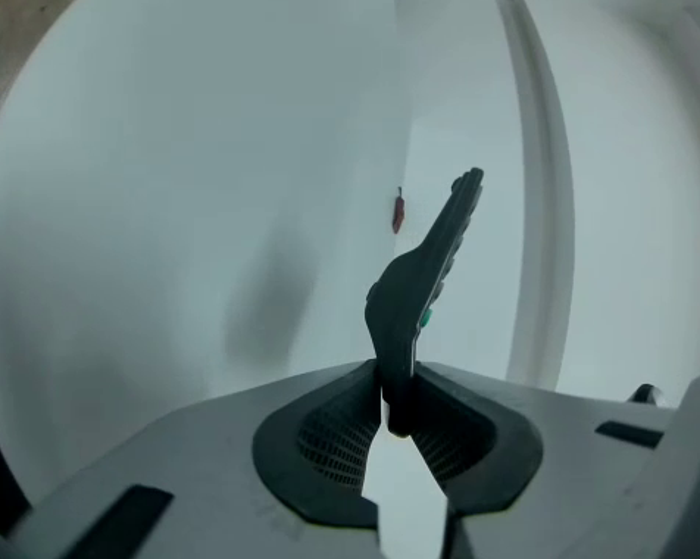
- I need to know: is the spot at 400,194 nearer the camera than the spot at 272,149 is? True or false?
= False
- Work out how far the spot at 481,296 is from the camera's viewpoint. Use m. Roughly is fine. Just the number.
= 0.76
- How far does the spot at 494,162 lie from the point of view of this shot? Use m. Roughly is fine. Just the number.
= 0.73
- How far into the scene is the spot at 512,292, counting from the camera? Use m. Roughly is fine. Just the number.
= 0.72
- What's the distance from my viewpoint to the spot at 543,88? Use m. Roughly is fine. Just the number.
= 0.59
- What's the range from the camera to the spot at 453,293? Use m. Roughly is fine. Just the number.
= 0.79
